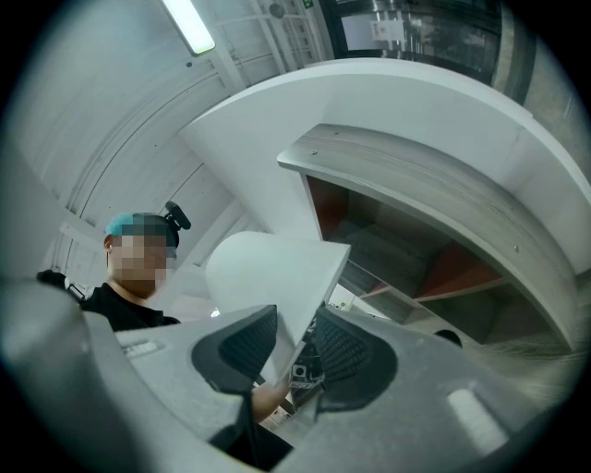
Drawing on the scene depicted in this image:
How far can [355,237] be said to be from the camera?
0.366 m

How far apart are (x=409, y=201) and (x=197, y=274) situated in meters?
2.343

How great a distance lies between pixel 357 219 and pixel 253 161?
469 mm

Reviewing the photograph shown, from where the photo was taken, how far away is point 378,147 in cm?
15.6

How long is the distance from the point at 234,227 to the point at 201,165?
0.958 m

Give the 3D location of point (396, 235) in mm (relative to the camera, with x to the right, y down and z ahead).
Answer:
(262, -2, 324)

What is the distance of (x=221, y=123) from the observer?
15.82 inches

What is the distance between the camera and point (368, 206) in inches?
12.64

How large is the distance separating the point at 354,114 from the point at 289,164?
0.132 meters

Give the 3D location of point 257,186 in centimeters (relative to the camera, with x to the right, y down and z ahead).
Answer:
(-23.9, -29.3, 78.1)

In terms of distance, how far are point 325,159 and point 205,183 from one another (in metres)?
1.662

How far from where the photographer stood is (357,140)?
17.2cm

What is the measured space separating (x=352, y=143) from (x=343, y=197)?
15.5 centimetres

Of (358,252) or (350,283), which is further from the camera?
(350,283)

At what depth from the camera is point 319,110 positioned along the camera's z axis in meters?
0.194

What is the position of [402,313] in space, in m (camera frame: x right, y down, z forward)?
(0.632, 0.472, 0.661)

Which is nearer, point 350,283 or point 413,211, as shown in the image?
point 413,211

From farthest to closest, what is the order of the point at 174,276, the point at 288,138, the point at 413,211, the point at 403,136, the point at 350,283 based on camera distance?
the point at 174,276, the point at 350,283, the point at 288,138, the point at 403,136, the point at 413,211

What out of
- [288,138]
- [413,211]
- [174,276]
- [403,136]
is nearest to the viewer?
[413,211]

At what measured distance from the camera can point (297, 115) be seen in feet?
0.749

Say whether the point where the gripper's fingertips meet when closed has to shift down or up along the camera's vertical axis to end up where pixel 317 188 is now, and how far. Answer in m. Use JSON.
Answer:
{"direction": "up", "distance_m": 0.127}

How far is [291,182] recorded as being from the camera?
1.609 ft

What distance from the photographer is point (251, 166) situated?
0.589m

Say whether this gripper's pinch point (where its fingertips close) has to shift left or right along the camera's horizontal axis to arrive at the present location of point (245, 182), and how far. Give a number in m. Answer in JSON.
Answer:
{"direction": "left", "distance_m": 0.350}

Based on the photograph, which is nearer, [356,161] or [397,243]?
[356,161]

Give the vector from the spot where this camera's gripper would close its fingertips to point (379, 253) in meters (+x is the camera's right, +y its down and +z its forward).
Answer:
(0.220, -0.007, 0.222)

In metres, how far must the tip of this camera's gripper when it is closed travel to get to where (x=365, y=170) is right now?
0.159
